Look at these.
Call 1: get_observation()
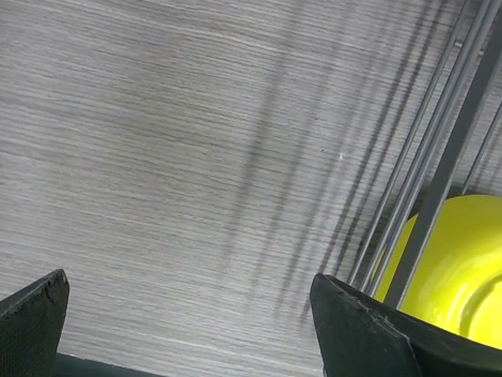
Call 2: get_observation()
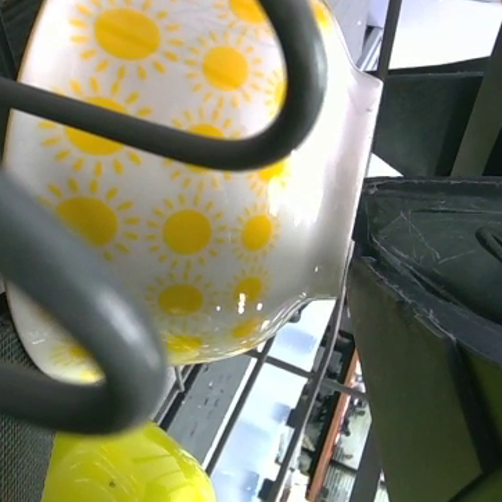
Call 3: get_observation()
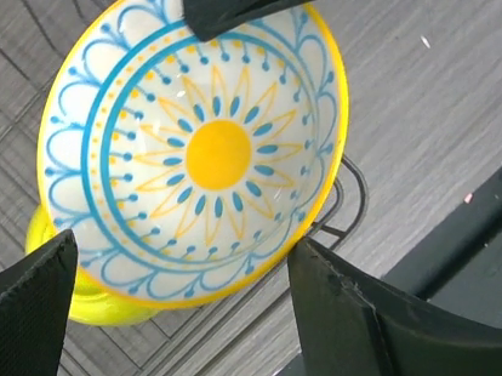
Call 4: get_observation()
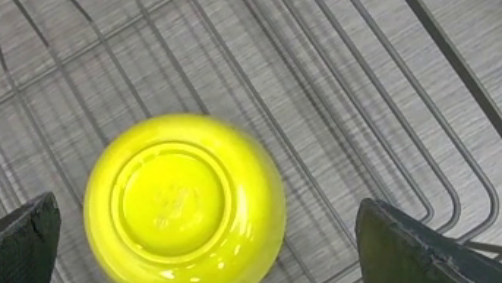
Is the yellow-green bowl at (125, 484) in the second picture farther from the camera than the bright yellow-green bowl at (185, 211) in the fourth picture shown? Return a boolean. false
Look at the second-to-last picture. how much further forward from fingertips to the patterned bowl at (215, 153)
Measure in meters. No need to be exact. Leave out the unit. 0.06
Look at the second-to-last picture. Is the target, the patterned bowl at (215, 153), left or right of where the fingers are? right
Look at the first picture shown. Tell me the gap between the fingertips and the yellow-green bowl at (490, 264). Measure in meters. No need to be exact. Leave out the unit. 0.15
